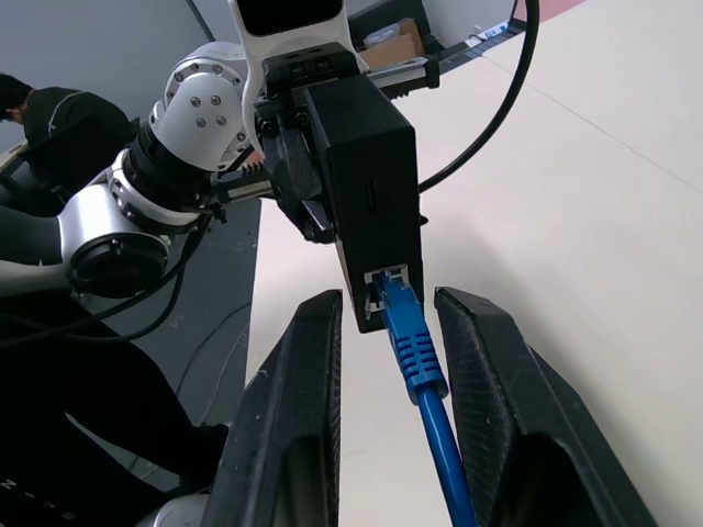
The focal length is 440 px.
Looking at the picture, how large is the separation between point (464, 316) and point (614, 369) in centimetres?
22.3

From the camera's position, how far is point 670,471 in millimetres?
206

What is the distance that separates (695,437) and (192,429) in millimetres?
1006

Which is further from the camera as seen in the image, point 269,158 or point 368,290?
point 269,158

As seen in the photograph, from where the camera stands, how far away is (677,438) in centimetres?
21.3

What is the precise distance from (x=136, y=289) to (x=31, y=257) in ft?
0.219

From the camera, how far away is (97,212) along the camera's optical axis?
285 millimetres

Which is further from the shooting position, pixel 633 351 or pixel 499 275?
pixel 499 275

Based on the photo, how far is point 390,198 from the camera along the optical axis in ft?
0.377

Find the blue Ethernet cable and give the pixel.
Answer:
(416,346)

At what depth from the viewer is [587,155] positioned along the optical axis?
0.390 metres

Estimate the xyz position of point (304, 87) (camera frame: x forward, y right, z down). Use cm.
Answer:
(16.9, -1.5, -6.9)

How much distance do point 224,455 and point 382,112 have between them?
9.0 centimetres

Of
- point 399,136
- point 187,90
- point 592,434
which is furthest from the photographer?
point 187,90

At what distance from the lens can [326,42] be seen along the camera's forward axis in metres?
0.174

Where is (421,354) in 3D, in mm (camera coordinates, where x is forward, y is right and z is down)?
(96, 17, 20)

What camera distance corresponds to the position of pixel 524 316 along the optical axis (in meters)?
0.302

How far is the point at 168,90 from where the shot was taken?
0.240m
